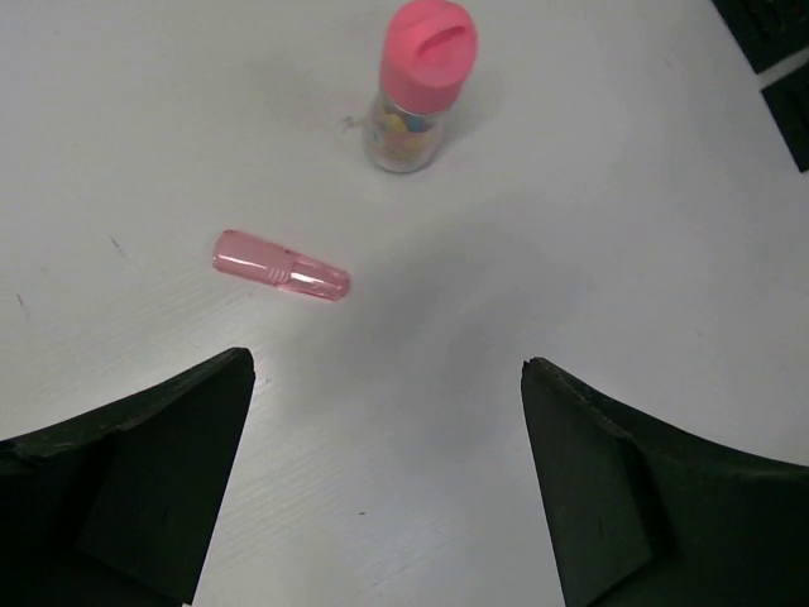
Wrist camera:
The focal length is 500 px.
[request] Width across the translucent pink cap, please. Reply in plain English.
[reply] The translucent pink cap is approximately 2.4 cm in width.
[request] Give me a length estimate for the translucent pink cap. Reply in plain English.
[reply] The span of the translucent pink cap along its longest direction is 8.6 cm.
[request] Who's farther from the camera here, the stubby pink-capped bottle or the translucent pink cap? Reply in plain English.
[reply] Measured from the camera, the farther of the stubby pink-capped bottle and the translucent pink cap is the translucent pink cap.
